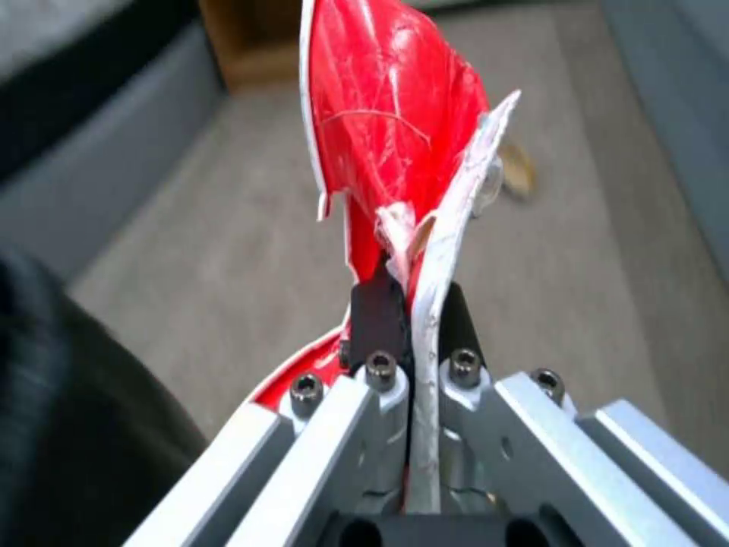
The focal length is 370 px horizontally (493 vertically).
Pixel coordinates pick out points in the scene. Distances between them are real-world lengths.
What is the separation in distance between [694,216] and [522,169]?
0.26 meters

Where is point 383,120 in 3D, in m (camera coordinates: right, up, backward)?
(0.006, 0.042, -0.133)

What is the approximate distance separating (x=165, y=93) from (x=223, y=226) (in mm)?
504

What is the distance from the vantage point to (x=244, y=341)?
597mm

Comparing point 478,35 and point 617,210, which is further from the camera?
point 478,35

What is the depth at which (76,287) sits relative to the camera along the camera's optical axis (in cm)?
76.4

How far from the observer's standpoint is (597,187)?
24.63 inches

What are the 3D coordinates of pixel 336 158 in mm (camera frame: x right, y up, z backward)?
(-11, 34, -142)

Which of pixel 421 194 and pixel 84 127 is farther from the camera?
pixel 84 127

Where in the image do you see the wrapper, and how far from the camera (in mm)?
(387, 130), 133 mm

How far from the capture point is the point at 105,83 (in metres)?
0.91

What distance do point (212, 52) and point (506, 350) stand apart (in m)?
1.19

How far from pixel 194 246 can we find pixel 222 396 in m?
0.31

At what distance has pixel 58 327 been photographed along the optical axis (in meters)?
0.22

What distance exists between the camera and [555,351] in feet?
1.58

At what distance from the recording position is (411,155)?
0.13 m

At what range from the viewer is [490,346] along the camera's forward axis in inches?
19.92

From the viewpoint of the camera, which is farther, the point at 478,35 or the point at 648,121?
the point at 478,35
